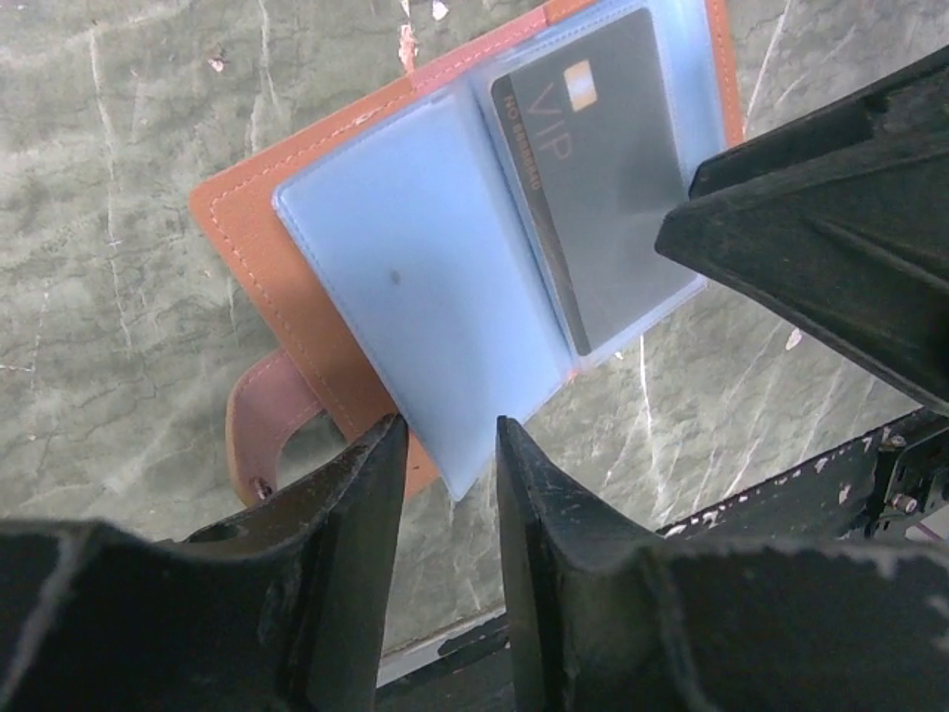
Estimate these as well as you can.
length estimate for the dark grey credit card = 8.4 centimeters
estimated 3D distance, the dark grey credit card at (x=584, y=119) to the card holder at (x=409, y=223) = 5.8 centimeters
